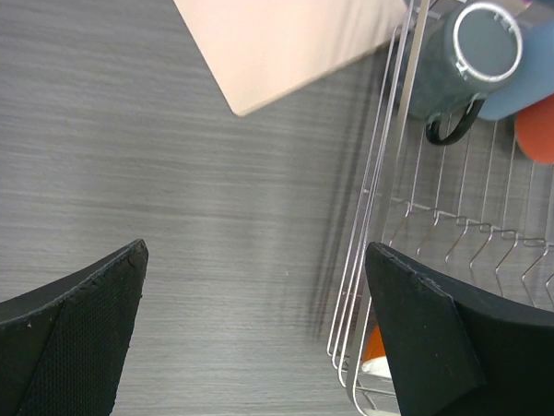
<question>how far the dish rack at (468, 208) from gripper fingers
Answer in centimeters.</question>
<answer>37.3 cm</answer>
